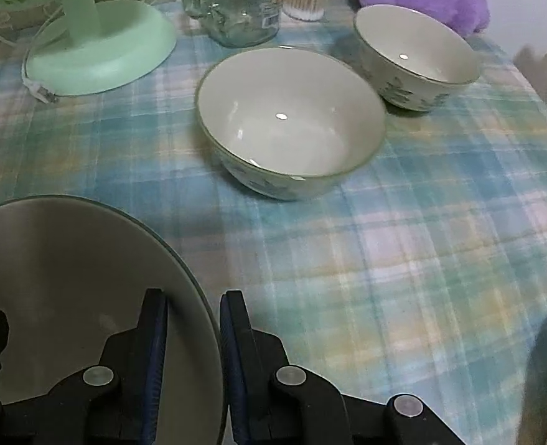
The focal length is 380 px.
Is it point (21, 425) or point (170, 268) that's closer to the camera?
Answer:
point (21, 425)
Can you tell how far point (322, 96) is from the camera? [cm]
Answer:
27.8
What's farther from the viewpoint: point (510, 240) or point (383, 316)?
Answer:
point (510, 240)
Depth of point (231, 319) from the viewer? [cm]
Answer:
10.4
Depth to point (330, 264), please. [cm]
Answer:
25.9
Please compute the straight-line distance between point (330, 264) and point (322, 96). [cm]
Answer:
12.3
What's the 3D distance point (170, 268) to point (21, 425)? [cm]
Answer:
6.3
